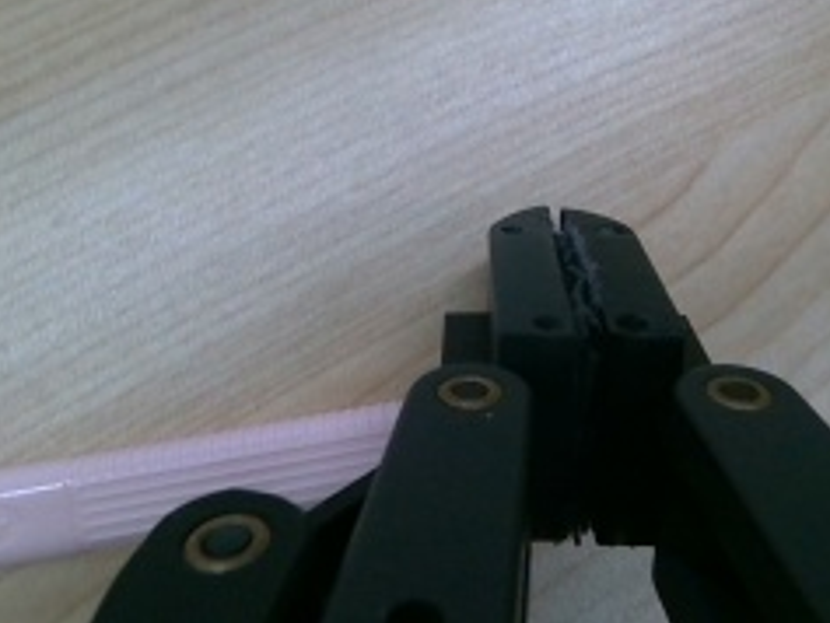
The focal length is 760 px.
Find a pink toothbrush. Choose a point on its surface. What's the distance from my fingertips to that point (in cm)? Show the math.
Where the fingertips would meet: at (548, 306), depth ≈ 11.2 cm
Pink toothbrush: at (8, 516), depth ≈ 10.0 cm
Forward = object depth - fingertip depth = 10.0 - 11.2 = -1.2 cm
Right of the fingertips ≈ -7.3 cm
Down from the fingertips ≈ 2.7 cm
Distance = sqrt(forward^2 + right^2 + down^2) = sqrt((-1.2)^2 + (-7.3)^2 + 2.7^2) = 7.9 cm
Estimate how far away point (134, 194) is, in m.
0.106
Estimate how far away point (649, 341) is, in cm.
7.6
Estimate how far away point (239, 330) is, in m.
0.106
